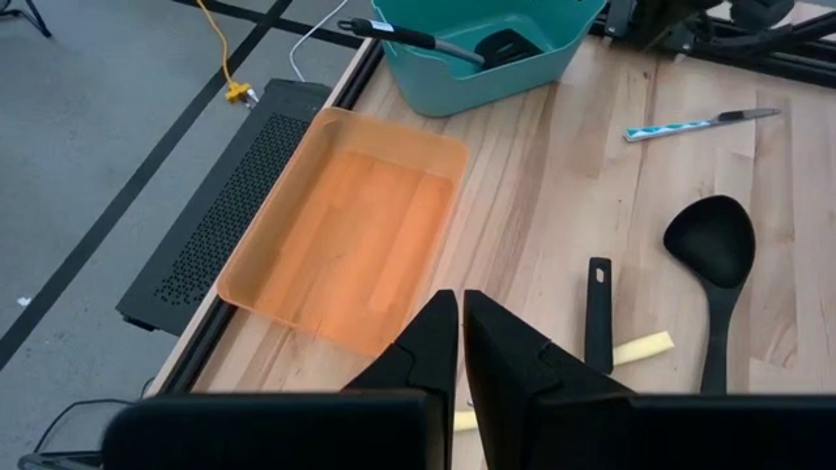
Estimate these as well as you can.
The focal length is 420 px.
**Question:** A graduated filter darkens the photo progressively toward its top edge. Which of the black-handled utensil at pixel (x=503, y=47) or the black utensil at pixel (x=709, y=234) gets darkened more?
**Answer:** the black-handled utensil

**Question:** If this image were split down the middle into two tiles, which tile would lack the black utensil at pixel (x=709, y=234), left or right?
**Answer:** left

